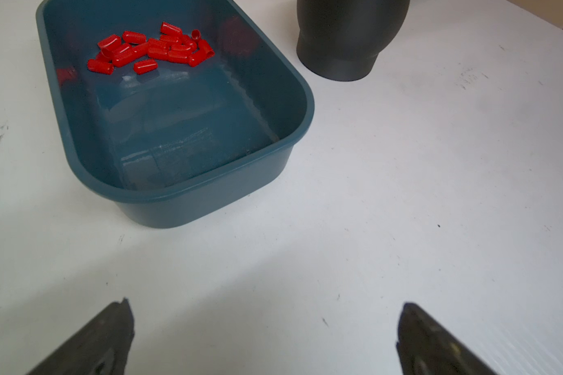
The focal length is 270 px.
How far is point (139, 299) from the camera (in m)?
0.17
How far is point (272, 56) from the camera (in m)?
0.23
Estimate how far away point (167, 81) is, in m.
0.29
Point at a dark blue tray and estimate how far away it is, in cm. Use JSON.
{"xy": [176, 138], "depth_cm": 24.9}
